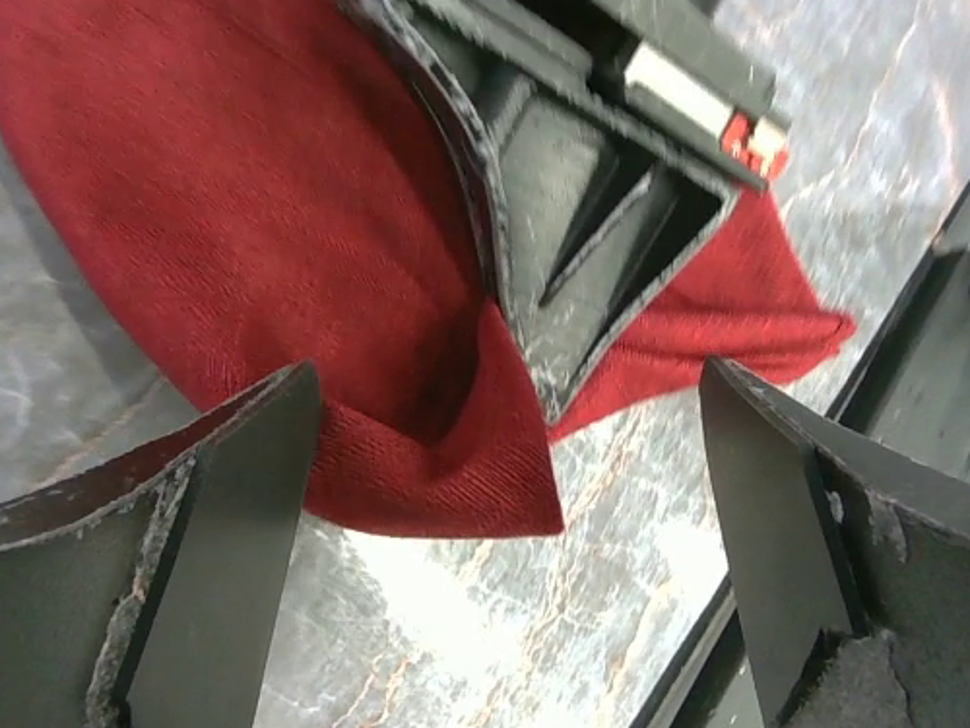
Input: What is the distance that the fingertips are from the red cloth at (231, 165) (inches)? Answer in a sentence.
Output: From the end effector fingertips to the red cloth at (231, 165) it is 3.6 inches.
